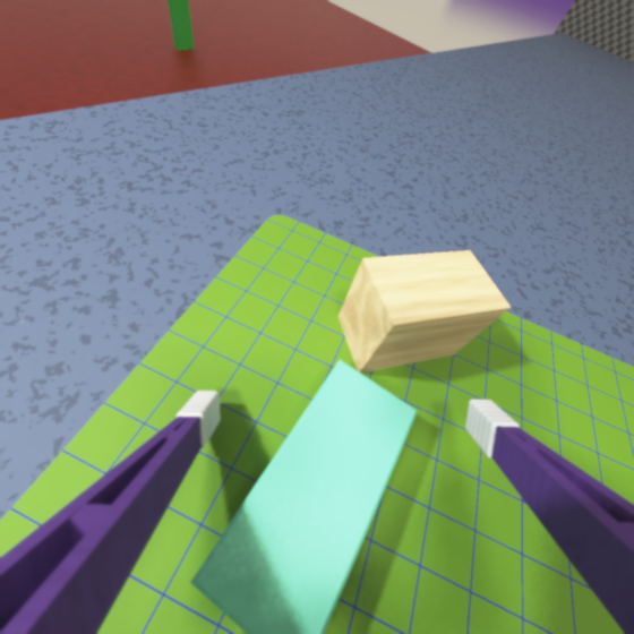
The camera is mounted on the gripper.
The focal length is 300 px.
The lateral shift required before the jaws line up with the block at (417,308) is 2.7 cm right.
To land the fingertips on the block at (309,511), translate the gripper 1.2 cm left, 1.6 cm down and 3.0 cm back.
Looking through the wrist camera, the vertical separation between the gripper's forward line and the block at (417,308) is 3.8 cm up.
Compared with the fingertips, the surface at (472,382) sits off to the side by 6.6 cm right.
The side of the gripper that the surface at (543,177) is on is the right.
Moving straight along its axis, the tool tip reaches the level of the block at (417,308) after 0.7 cm.
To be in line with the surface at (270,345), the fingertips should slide 3.2 cm left.
